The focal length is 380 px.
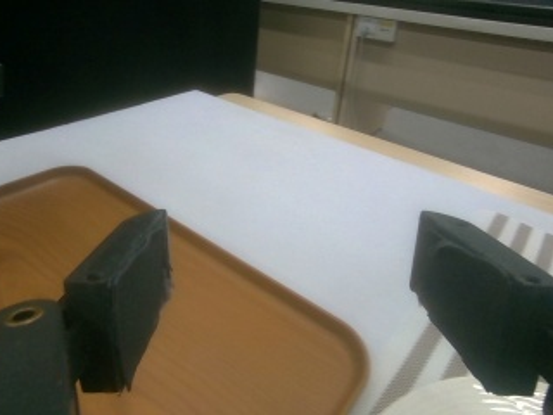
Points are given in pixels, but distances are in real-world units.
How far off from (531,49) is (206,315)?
1510mm

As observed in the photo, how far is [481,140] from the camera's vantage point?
5.033ft

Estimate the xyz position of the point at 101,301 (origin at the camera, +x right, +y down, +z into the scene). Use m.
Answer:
(-0.030, 0.016, 0.063)

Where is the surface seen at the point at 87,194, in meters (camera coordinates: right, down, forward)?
(-0.195, -0.013, 0.377)

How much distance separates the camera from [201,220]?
0.362m

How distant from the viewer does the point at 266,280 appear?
0.287 metres

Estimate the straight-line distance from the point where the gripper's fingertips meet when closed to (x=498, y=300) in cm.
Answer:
5.8

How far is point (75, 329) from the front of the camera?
0.206 feet

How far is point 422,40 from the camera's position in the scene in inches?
58.50

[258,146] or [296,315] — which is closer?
[296,315]

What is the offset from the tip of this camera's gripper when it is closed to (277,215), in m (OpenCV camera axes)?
(-0.002, 0.001, 0.267)

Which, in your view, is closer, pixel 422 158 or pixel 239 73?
pixel 422 158

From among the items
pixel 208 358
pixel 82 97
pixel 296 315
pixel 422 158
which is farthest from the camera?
pixel 82 97

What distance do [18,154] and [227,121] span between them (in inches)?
11.12

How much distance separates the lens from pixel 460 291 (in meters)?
0.079

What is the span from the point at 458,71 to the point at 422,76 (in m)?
0.134

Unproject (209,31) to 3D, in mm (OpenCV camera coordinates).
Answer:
(-211, -555, 1174)

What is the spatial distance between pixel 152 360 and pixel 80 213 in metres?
0.187

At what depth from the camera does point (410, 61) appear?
1543 mm

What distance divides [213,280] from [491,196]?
338 mm

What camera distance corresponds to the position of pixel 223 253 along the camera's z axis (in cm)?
30.7

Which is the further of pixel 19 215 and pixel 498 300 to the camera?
pixel 19 215

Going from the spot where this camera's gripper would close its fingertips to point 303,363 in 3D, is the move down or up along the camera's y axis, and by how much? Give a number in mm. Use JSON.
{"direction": "down", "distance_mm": 93}

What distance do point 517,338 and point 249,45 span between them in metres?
1.445

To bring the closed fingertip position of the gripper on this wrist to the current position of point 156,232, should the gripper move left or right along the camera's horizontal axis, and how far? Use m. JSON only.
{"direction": "left", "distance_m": 0.030}

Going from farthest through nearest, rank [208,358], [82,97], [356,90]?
[356,90]
[82,97]
[208,358]

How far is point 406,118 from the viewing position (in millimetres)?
1660
